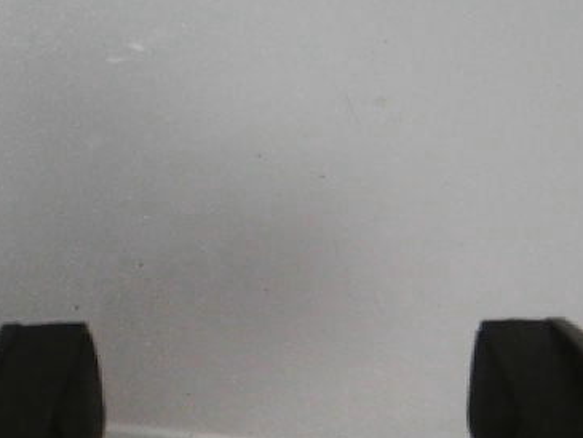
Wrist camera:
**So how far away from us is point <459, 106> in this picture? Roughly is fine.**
Roughly 12 inches

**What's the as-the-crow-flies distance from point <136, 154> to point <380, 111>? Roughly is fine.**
Roughly 4 inches

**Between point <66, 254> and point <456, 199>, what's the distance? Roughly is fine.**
Roughly 6 inches

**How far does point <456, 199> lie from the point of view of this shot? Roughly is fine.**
Roughly 11 inches

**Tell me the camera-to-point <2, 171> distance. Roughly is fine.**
Roughly 11 inches

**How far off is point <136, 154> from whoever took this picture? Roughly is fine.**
Roughly 11 inches

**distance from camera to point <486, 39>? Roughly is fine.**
Roughly 12 inches

